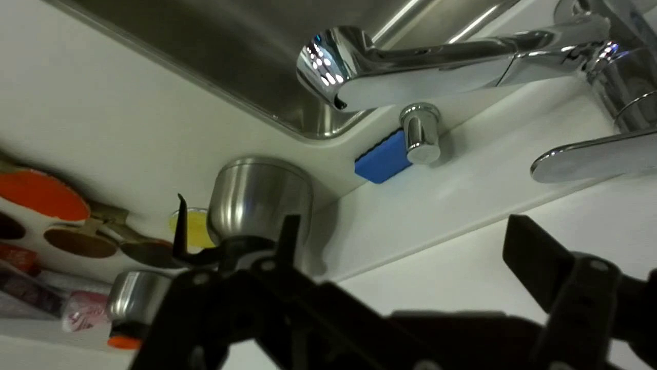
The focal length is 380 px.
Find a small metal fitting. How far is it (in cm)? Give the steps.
Position in the image: (423, 134)
Opposite edges: (404, 134), (439, 134)
Apparent span = 439 − 404 = 35 px
Actual span ≈ 4.2 cm
Distance from the camera = focal length × actual span ÷ apparent span = 380 × 4.2 ÷ 35 = 45.6 cm
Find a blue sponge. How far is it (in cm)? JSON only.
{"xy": [382, 156], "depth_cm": 54.0}
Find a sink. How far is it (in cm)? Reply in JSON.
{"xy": [241, 47], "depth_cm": 54.1}
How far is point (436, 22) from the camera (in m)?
0.488
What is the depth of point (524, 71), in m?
0.284
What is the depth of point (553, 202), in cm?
38.2
